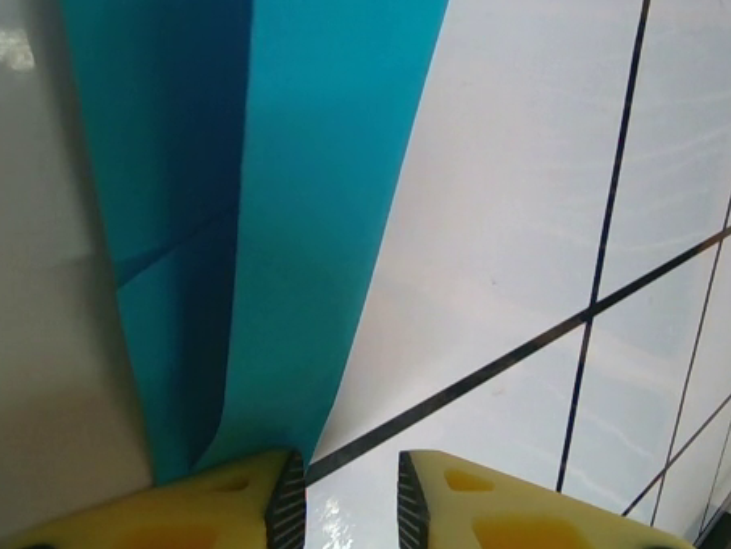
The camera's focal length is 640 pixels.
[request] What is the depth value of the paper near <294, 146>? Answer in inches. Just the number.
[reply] 3
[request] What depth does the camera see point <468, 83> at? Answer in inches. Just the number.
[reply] 4
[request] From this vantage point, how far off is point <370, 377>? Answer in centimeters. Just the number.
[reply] 10
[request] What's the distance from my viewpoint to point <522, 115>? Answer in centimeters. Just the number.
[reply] 11
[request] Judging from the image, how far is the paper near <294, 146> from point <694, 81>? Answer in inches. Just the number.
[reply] 6
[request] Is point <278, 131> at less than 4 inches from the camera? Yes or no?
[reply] Yes
